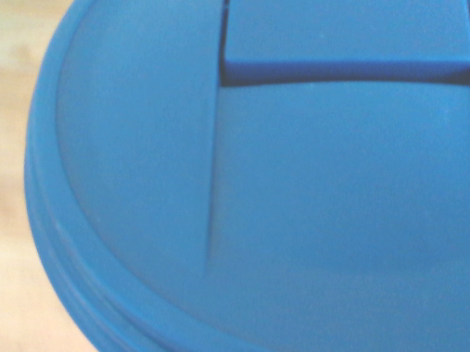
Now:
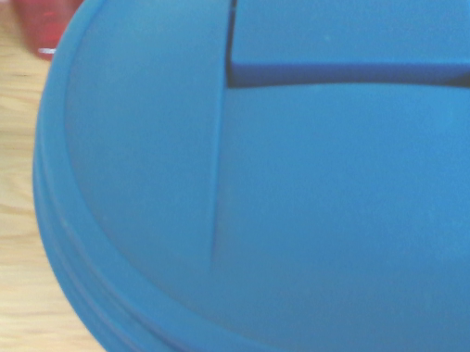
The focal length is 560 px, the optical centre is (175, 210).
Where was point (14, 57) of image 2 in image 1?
out of view
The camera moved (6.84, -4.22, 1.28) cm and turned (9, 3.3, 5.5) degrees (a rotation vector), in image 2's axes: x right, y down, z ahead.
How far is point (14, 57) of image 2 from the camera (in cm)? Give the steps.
In image 1: out of view, so can't triangulate
Depth ≈ 51.9 cm
